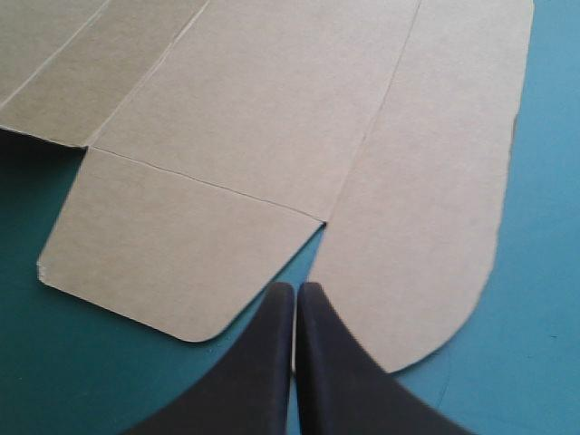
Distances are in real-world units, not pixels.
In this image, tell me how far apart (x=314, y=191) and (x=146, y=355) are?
0.132 metres

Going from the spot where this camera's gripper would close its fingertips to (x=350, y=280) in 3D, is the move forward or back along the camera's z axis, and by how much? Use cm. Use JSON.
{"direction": "forward", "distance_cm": 12.2}

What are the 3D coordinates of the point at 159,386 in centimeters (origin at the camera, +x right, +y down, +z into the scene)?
(-6.5, 9.6, 22.7)

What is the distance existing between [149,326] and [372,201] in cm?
14.6

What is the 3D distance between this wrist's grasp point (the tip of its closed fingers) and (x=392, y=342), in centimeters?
12.4

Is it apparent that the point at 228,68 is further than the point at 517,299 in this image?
Yes

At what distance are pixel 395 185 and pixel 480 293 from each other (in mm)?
79

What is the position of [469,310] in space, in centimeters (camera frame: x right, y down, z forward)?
(9.5, 6.0, 23.6)

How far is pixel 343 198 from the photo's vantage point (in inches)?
10.90

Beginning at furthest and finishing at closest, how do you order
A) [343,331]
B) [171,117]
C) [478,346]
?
[171,117], [478,346], [343,331]

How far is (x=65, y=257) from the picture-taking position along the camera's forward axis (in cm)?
25.8

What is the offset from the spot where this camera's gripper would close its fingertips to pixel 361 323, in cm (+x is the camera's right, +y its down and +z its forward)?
(3.6, 3.3, 10.9)

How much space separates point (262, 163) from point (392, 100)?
0.338 feet

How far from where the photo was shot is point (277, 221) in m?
0.272

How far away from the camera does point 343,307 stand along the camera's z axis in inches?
9.27

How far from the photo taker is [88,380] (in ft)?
0.735

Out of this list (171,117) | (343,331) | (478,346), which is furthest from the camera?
(171,117)

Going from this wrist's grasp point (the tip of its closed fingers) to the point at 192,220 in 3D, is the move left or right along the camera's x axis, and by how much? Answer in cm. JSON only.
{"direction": "left", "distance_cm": 6.1}

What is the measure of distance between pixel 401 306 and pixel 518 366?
0.202ft

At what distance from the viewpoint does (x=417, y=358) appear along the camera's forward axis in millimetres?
224

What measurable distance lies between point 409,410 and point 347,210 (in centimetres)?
20.9

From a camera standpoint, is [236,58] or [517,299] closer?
[517,299]

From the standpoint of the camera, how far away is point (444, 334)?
0.752 feet

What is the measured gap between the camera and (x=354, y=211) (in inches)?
10.71

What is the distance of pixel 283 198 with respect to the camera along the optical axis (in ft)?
0.918

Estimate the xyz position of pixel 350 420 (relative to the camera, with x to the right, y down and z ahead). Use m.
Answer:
(0.008, 0.031, 0.062)

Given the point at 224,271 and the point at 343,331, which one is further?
the point at 224,271
